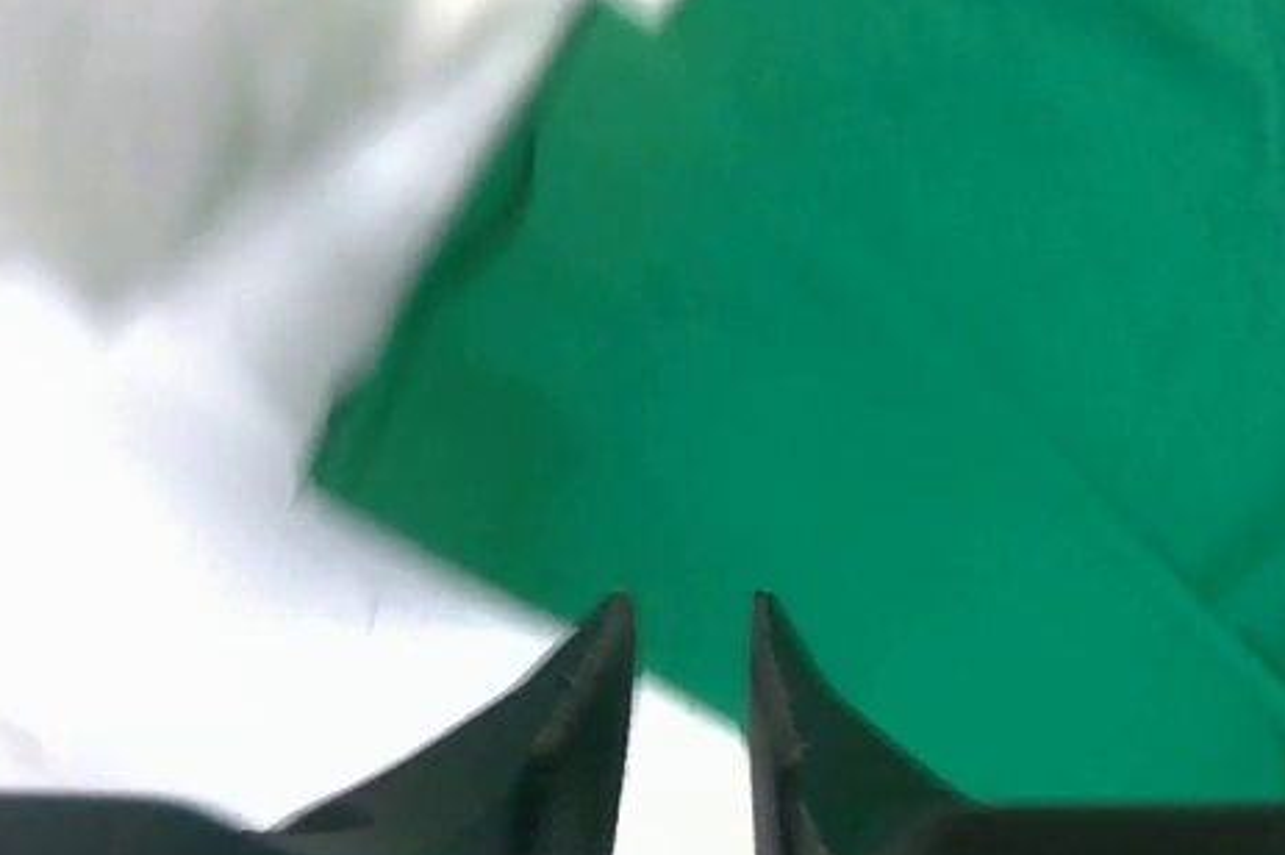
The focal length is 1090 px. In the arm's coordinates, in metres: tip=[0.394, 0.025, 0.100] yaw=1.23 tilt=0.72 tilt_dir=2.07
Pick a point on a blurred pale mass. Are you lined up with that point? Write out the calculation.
Blurred pale mass: pixel (92, 65)
Where the gripper would land if lowered straight down: (479, 435)
Error right in the picture ≈ -0.057 m
Error up in the picture ≈ 0.071 m
Picture right, in the arm's axes = (cos(yaw), sin(yaw)) = (cos(1.23), sin(1.23)) = (0.334, 0.942)
Picture up, in the arm's axes = (-sin(yaw), cos(yaw)) = (-0.942, 0.334)
Move = error right × picture right + error up × picture up = -0.057 × (0.334, 0.942) + 0.071 × (-0.942, 0.334) = (-0.086, -0.030) m
New position = tip + move = (0.394, 0.025) + (-0.086, -0.030) = (0.308, -0.005) m
Distance to move = √((-0.086)² + (-0.030)²) = 0.091 m
Lined up (within 0.02 m)? 0.091 ≥ 0.02, so no
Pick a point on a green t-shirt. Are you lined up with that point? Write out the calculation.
Green t-shirt: pixel (1036, 287)
Where the gripper would land if lowered straight down: (479, 435)
Error right in the picture ≈ 0.147 m
Error up in the picture ≈ 0.018 m
Picture right, in the arm's axes = (cos(yaw), sin(yaw)) = (cos(1.23), sin(1.23)) = (0.334, 0.942)
Picture up, in the arm's axes = (-sin(yaw), cos(yaw)) = (-0.942, 0.334)
Move = error right × picture right + error up × picture up = 0.147 × (0.334, 0.942) + 0.018 × (-0.942, 0.334) = (0.032, 0.144) m
New position = tip + move = (0.394, 0.025) + (0.032, 0.144) = (0.426, 0.169) m
Distance to move = √(0.032² + 0.144²) = 0.148 m
Lined up (within 0.02 m)? 0.148 ≥ 0.02, so no
